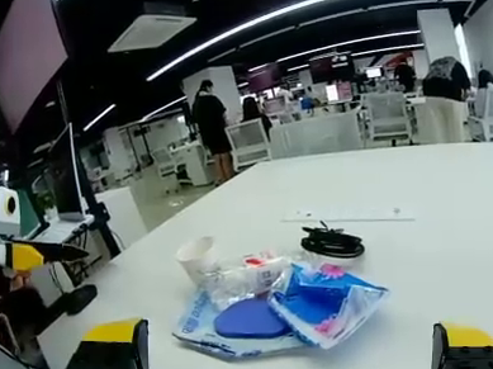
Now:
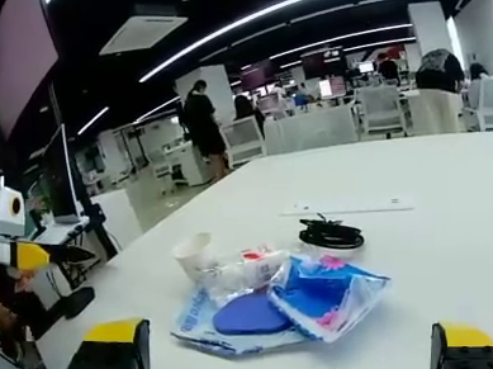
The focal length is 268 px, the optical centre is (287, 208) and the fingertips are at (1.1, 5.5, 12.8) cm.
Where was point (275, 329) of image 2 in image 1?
[274, 333]
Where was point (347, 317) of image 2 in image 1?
[345, 325]
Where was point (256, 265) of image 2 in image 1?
[258, 271]
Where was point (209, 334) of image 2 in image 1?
[210, 336]
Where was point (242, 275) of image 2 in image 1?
[244, 280]
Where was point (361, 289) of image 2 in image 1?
[359, 299]
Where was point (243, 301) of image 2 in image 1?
[244, 305]
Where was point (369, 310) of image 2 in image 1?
[365, 319]
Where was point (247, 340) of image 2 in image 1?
[247, 343]
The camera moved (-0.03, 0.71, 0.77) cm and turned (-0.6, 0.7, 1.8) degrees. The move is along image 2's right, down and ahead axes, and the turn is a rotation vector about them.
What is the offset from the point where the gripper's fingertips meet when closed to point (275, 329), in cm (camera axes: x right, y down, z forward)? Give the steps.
In image 1: (274, 333)
Lens distortion: too large to triangulate
Estimated depth ≈ 29.6 cm
Right of the camera ≈ -1.4 cm
Down from the camera ≈ 14.4 cm
From the fingertips = (right, down, depth) - fingertips = (-1.4, 14.4, 29.6) - (1.1, 5.5, 12.8) = (-2.5, 8.9, 16.8) cm
Between the fingers? no
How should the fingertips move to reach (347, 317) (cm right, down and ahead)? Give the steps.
In image 1: (345, 325)
Lens distortion: too large to triangulate
Estimated depth ≈ 23.7 cm
Right of the camera ≈ 5.8 cm
Down from the camera ≈ 10.5 cm
From the fingertips = (right, down, depth) - fingertips = (5.8, 10.5, 23.7) - (1.1, 5.5, 12.8) = (4.7, 5.0, 10.9) cm
Between the fingers? no
